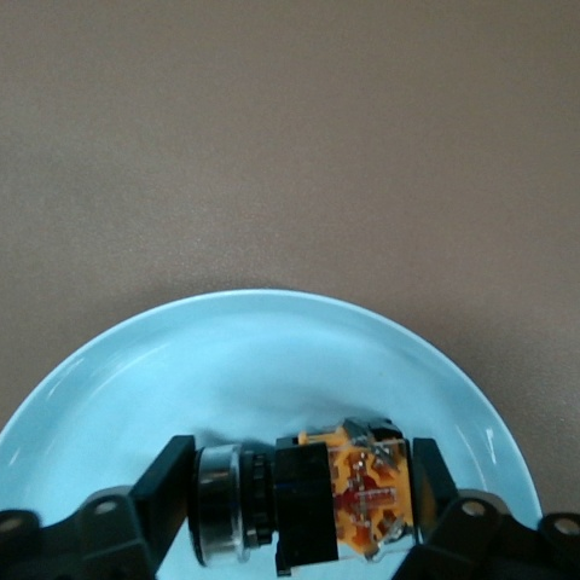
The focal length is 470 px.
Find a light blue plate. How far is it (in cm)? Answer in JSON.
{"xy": [238, 365], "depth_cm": 15.8}
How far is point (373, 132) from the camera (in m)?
0.17
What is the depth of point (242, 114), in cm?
16.7
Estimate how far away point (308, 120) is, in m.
0.17
